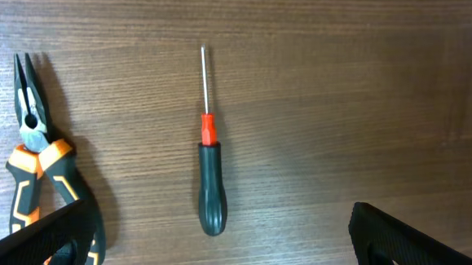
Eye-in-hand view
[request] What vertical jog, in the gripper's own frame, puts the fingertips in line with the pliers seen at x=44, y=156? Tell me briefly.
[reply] It's 2.8 cm down in the gripper's frame.
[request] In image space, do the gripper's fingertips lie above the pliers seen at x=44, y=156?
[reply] No.
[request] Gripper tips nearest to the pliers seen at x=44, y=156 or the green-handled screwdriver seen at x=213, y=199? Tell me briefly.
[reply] The answer is the green-handled screwdriver.
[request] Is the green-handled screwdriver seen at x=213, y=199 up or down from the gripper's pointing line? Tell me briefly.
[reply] The gripper should go down.
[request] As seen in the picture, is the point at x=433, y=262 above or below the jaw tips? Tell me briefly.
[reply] In the picture, the point at x=433, y=262 is below the jaw tips.
